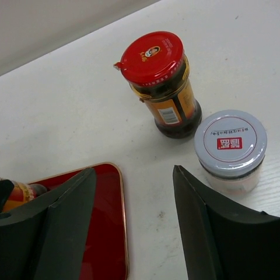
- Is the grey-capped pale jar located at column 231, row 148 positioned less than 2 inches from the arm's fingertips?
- no
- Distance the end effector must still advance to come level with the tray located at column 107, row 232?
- ~0.9 inches
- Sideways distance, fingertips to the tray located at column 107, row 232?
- 1.6 inches left
